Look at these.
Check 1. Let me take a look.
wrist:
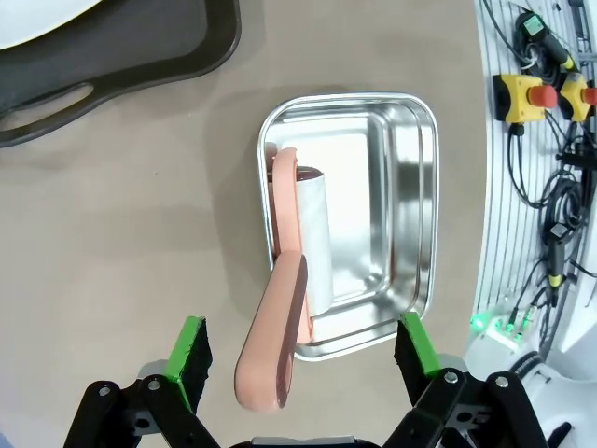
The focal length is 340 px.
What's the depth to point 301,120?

9.4 inches or so.

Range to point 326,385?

Estimated at 12.9 inches.

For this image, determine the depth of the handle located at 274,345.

About 4.8 inches from the camera.

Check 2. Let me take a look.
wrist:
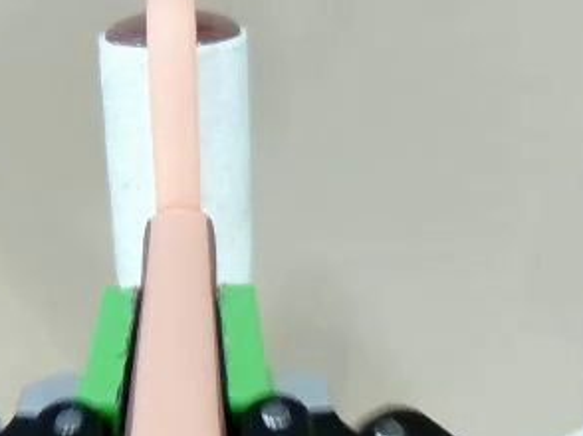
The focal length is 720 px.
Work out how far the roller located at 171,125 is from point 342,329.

Straight line: 12.1 inches.

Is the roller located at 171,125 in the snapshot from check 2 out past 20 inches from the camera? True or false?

false

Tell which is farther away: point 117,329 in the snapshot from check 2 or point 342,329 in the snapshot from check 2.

Looks like point 342,329 in the snapshot from check 2.

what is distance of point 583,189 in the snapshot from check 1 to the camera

Depth: 23.6 inches.

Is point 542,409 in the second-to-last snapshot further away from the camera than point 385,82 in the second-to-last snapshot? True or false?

true

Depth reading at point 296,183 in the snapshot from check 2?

The camera is 16.8 inches from point 296,183 in the snapshot from check 2.

